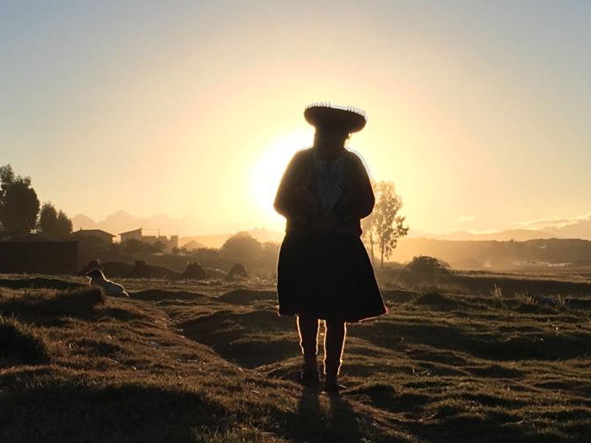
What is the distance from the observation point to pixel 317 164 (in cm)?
753

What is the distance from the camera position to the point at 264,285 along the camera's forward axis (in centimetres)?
4225

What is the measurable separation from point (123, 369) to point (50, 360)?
3.02ft

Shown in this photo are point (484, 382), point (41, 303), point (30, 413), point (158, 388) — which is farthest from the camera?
point (41, 303)

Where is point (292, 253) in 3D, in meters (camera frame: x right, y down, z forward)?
(-0.04, 0.37, 7.55)

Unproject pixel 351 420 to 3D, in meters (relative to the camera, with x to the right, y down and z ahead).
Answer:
(0.50, 1.79, 6.01)

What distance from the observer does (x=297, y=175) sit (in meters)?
7.54

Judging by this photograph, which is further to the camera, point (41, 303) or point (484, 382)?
point (41, 303)

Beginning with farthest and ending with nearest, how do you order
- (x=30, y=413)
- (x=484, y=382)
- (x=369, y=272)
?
(x=484, y=382) > (x=369, y=272) > (x=30, y=413)

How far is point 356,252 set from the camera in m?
7.47

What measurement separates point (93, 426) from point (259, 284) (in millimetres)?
41412

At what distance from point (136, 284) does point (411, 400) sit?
114 feet

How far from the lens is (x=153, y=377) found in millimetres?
6773

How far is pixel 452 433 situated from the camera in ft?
21.8

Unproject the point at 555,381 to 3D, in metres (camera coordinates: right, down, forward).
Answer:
(4.09, 2.52, 10.61)

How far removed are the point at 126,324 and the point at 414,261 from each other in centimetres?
4895

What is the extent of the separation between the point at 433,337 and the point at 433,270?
147 ft

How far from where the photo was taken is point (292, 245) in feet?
24.9

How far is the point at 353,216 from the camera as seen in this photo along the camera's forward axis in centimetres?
742

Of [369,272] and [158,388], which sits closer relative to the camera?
[158,388]

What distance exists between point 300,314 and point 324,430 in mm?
2159

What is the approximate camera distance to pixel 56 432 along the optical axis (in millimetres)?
4333

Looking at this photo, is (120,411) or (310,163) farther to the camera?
(310,163)
